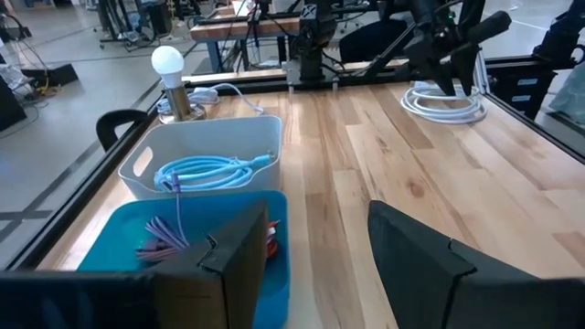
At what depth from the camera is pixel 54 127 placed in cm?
301.7

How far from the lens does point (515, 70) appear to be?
76.0cm

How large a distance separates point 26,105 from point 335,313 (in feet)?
15.50

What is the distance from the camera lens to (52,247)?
0.38 metres

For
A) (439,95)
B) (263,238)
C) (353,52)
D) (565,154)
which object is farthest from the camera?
(353,52)

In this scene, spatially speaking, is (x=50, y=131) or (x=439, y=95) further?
(x=50, y=131)

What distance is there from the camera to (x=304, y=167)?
48.8cm

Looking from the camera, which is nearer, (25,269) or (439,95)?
(25,269)

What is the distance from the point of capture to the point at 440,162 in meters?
0.47

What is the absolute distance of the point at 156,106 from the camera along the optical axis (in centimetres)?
69.6

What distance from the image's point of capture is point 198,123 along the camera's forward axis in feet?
1.53

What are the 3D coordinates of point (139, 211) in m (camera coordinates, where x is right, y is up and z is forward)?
(-0.177, -0.051, 0.336)

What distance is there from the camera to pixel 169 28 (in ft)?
18.32

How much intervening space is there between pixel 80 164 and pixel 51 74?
254.1 cm

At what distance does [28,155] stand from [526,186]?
11.191 ft

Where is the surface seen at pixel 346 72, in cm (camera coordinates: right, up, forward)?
(14.1, 25.5, 79.9)

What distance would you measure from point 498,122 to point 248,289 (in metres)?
0.64
